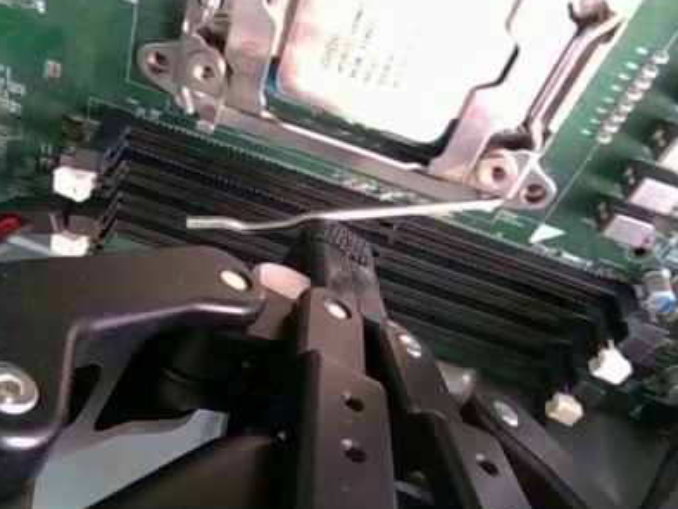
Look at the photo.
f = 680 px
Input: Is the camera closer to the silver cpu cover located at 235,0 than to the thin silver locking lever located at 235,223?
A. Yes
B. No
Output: A
